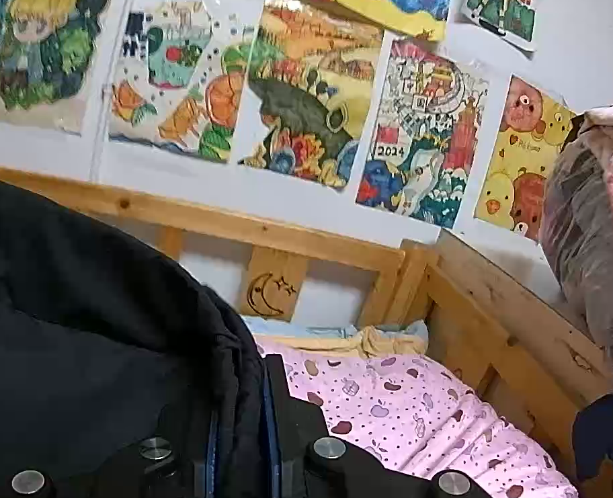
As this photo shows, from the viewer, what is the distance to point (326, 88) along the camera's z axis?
811 millimetres

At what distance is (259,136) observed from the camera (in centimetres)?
82.2

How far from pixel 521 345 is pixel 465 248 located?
0.940 ft

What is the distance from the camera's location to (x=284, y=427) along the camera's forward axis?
84 millimetres

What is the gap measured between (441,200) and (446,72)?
0.294 m

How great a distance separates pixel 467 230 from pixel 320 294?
15.66 inches

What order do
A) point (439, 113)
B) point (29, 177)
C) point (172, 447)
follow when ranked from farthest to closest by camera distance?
1. point (439, 113)
2. point (29, 177)
3. point (172, 447)

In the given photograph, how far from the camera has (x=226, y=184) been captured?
843 mm

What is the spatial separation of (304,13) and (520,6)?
56.5 centimetres

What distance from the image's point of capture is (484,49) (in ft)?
2.714

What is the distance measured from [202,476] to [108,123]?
2.786 feet

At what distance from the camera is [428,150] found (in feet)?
2.911

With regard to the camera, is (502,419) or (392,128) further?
(392,128)

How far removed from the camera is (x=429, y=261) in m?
0.873

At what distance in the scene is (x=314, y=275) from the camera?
2.971ft

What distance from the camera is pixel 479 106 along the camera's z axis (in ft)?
2.861

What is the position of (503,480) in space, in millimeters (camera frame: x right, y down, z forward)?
(181, 195, 290)

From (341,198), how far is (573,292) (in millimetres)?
535

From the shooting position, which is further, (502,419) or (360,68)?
(360,68)

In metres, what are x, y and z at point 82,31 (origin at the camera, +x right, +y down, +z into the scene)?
(-0.446, -0.466, 0.682)

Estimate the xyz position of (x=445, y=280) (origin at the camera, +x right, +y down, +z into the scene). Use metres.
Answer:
(0.283, 0.061, 0.803)

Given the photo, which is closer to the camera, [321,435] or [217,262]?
[321,435]

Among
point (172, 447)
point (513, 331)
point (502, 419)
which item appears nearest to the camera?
point (172, 447)
